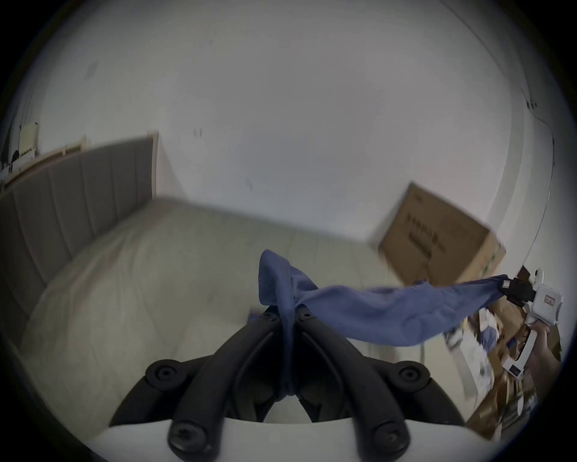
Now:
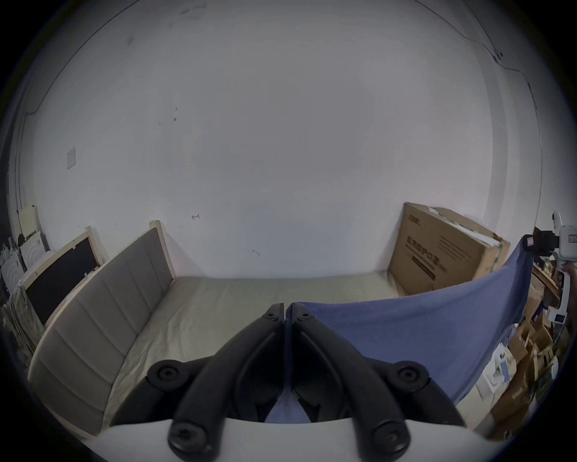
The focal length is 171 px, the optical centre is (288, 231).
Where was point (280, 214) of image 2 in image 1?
[286, 148]
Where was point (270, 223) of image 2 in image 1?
[273, 155]
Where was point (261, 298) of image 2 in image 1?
[241, 230]
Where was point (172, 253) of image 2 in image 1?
[160, 169]
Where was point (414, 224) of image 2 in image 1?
[417, 203]
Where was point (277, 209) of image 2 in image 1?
[284, 141]
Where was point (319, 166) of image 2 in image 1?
[338, 113]
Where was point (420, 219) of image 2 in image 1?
[424, 199]
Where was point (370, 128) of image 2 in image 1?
[394, 98]
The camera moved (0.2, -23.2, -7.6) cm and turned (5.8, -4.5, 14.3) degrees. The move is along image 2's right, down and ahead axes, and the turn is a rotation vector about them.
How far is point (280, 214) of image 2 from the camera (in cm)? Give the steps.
Same point in image 1: (286, 148)
Lens distortion: too large to triangulate
Depth: about 88.9 cm
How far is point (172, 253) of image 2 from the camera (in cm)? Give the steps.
Same point in image 1: (160, 169)
Lens distortion: too large to triangulate
Depth: about 93.1 cm
